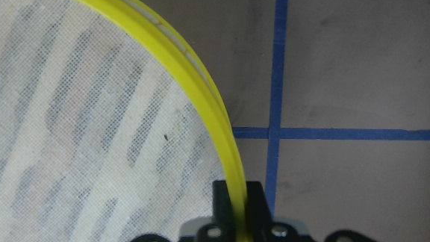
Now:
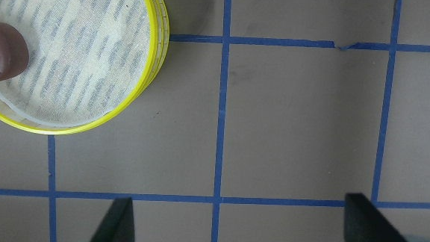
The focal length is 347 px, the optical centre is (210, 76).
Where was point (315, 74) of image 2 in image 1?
[411, 180]
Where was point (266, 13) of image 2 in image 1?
[338, 90]
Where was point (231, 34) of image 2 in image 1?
[283, 124]
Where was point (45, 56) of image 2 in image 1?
out of view
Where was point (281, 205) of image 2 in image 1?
out of view
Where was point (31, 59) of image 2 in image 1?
out of view
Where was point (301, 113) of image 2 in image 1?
[388, 239]
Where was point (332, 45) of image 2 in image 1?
out of view
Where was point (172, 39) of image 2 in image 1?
hidden
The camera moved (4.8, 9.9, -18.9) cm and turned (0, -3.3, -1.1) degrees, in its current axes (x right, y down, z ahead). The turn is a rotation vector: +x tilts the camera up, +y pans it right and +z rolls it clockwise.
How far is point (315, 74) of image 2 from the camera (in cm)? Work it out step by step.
In image 1: (411, 180)
Lens distortion: small
With the camera's turn undone = (411, 180) rotated by (0, 3.3, 1.1) degrees = (436, 188)
Parallax in x = 436 - 315 = 121 px
Pixels from centre = 436 - 210 = 226 px
Depth = (focal length · move right - pixels from centre · move ahead) / parallax = (347 · 4.8 - 226 · (-18.9)) / 121 = (1665.6 - (-4271.4)) / 121 = 5937 / 121 = 49.1 cm
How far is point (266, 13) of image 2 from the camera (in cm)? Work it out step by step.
In image 1: (338, 90)
Lens distortion: small
With the camera's turn undone = (338, 90) rotated by (0, 3.3, 1.1) degrees = (361, 93)
Parallax in x = 361 - 266 = 95 px
Pixels from centre = 361 - 210 = 151 px
Depth = (focal length · move right - pixels from centre · move ahead) / parallax = (347 · 4.8 - 151 · (-18.9)) / 95 = (1665.6 - (-2853.9)) / 95 = 4519.5 / 95 = 47.6 cm
